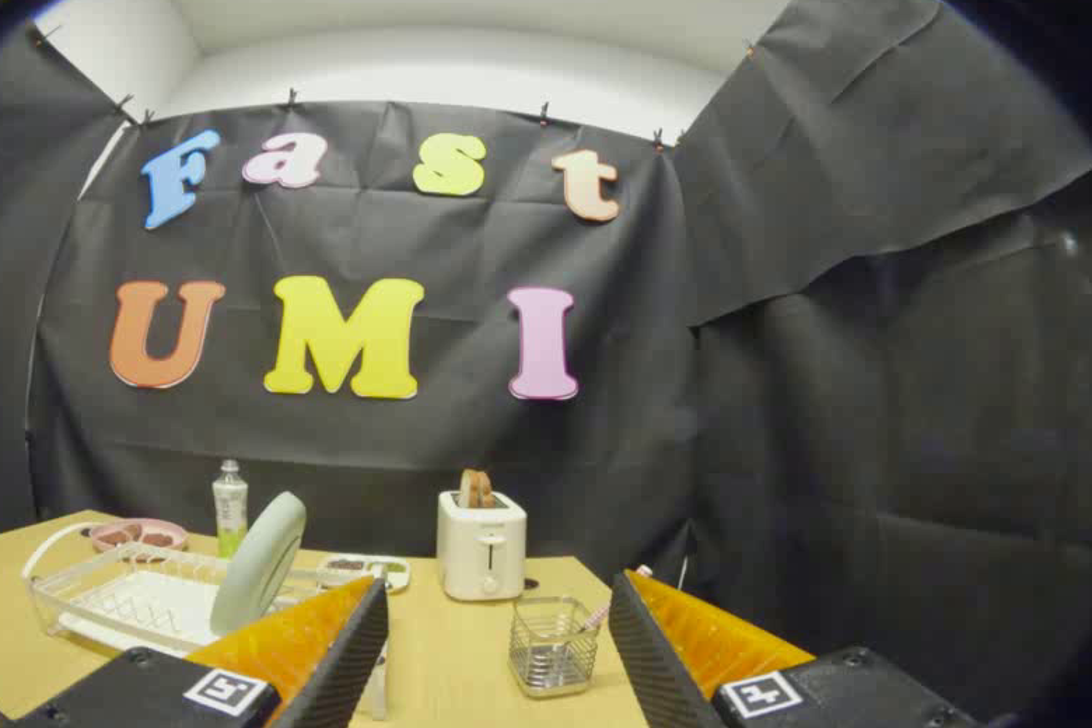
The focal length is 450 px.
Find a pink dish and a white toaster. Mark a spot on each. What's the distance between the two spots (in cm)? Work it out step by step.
Pink dish: pixel (139, 531), depth ≈ 64.2 cm
White toaster: pixel (480, 543), depth ≈ 63.2 cm
Gap in the image plane ≈ 71.0 cm
Depth gap = 64.2 - 63.2 = 1.0 cm
Distance = sqrt(gap in the image plane^2 + depth gap^2) = sqrt(71.0^2 + 1.0^2) = 71.0 cm
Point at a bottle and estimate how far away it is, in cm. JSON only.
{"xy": [230, 510], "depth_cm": 63.5}
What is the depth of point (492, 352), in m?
1.03
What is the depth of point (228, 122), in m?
0.87
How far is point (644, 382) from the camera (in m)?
1.10
